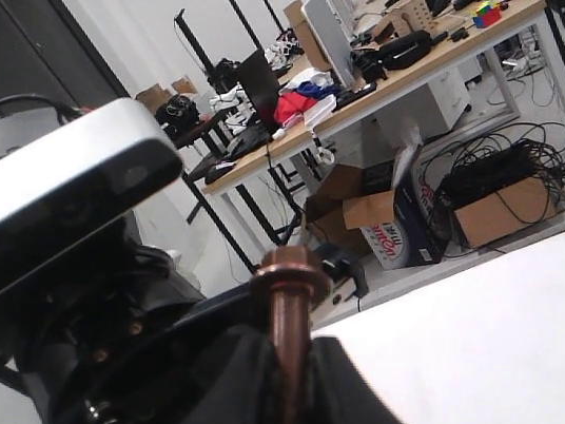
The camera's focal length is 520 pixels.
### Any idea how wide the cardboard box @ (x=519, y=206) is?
15.5 cm.

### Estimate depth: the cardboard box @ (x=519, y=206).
182.4 cm.

